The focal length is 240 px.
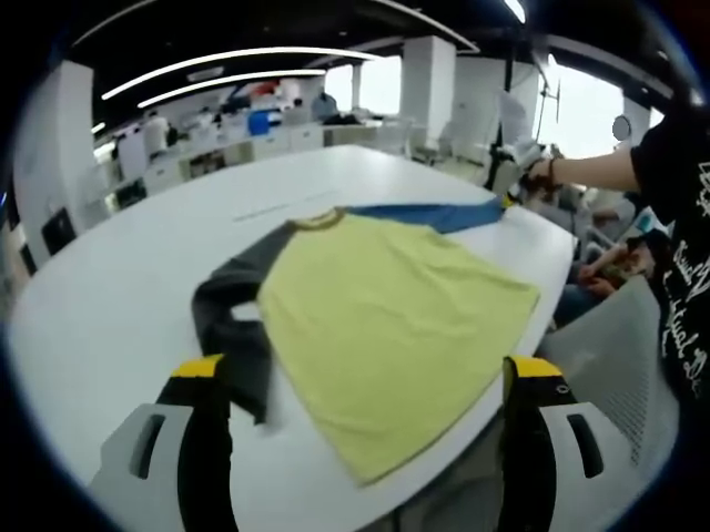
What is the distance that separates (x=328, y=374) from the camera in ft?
0.71

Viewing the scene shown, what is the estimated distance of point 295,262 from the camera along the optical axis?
355 millimetres

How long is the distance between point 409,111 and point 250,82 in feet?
13.43

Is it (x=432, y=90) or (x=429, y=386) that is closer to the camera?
(x=429, y=386)

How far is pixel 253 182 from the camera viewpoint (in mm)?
695

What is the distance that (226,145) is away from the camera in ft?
5.77

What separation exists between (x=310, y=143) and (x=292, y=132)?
24.7 cm

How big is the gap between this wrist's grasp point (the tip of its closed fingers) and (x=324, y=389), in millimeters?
112

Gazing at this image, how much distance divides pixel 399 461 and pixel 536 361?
146 mm

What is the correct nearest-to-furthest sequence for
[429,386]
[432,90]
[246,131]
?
1. [429,386]
2. [246,131]
3. [432,90]

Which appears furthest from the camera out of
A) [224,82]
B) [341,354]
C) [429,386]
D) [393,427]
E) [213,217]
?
[224,82]

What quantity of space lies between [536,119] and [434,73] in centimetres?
202.5

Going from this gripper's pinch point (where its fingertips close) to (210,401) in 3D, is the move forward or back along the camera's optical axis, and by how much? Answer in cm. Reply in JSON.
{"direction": "back", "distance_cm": 6.2}

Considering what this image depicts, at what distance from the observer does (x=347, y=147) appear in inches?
45.24

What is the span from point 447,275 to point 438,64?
464.6cm

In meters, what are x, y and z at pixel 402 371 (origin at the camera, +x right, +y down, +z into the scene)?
(0.039, 0.112, 0.219)

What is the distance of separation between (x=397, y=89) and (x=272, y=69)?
3326mm

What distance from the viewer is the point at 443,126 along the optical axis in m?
3.75

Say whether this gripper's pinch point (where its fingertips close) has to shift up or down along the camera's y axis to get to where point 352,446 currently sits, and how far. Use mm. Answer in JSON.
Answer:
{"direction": "down", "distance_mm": 108}

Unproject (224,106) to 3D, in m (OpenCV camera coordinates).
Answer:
(-3.403, -3.788, 4.096)

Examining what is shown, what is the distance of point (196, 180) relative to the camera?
2.570 feet

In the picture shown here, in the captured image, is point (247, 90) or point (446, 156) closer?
point (446, 156)

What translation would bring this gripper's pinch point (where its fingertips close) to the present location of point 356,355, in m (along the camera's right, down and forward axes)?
(-0.005, 0.048, 0.110)

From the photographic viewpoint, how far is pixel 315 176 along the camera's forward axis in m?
0.72

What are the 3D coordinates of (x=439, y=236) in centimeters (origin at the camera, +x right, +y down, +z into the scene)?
(13.9, -4.6, 41.4)

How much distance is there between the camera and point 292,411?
7.12 inches

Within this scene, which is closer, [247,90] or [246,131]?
[246,131]
